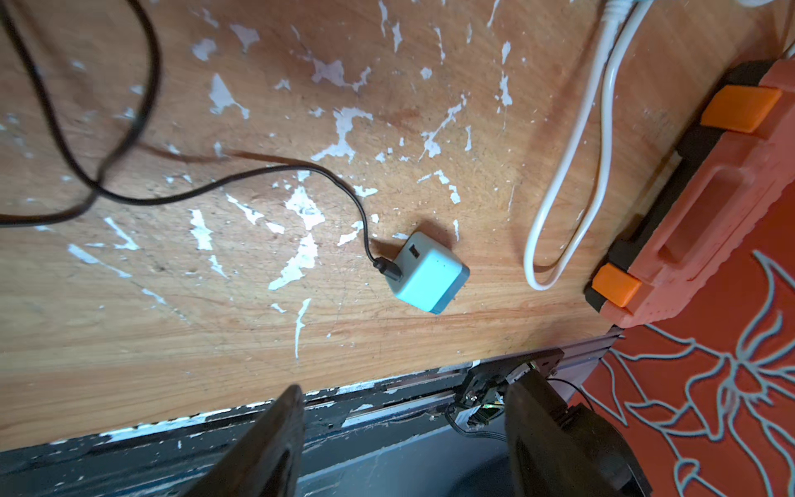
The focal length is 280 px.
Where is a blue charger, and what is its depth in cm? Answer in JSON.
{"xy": [434, 271], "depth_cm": 18.0}
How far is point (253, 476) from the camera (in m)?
0.07
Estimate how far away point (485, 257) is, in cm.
24.1
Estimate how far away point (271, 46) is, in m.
0.11
